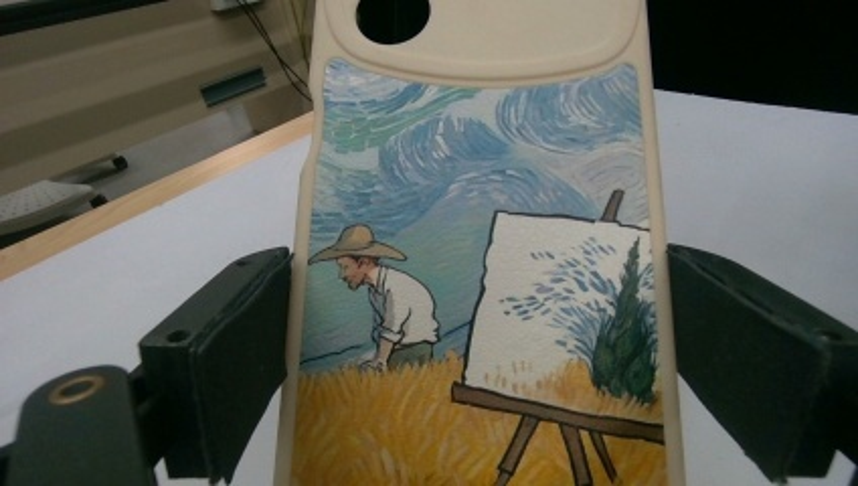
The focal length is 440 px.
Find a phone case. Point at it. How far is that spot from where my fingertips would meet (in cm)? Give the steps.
Where the fingertips would meet: at (467, 271), depth ≈ 11.4 cm
Phone case: at (484, 369), depth ≈ 8.0 cm
Forward = object depth − fingertip depth = 8.0 − 11.4 = -3.4 cm
Right of the fingertips ≈ 0.0 cm
Down from the fingertips ≈ 1.6 cm
Distance = √(forward² + right² + down²) = √((-3.4)² + 0.0² + 1.6²) = 3.8 cm
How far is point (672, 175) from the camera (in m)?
0.31
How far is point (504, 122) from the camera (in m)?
0.09
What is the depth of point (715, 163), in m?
0.32
